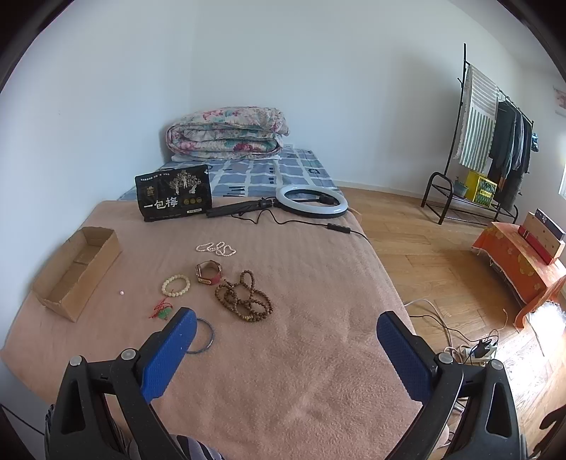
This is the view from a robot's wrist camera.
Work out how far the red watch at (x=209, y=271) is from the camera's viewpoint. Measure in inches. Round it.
17
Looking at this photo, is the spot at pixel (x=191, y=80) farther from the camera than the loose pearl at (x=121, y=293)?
yes
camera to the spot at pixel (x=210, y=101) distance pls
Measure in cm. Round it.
136
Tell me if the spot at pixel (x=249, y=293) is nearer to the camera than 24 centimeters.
no
